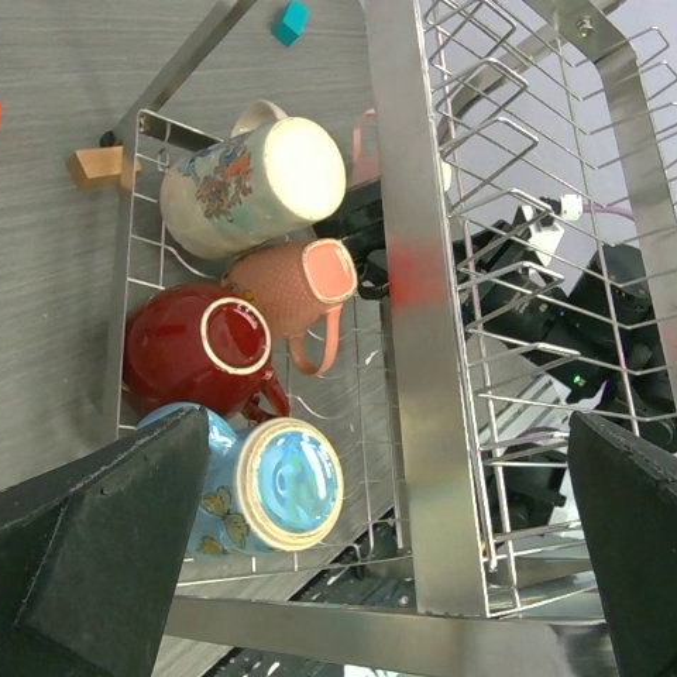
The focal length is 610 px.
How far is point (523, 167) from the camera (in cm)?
84.9
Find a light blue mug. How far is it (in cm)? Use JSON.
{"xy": [270, 508], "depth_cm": 36.7}
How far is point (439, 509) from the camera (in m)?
0.201
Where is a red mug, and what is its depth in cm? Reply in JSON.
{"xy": [199, 337], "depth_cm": 40.7}
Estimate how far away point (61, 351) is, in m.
0.466
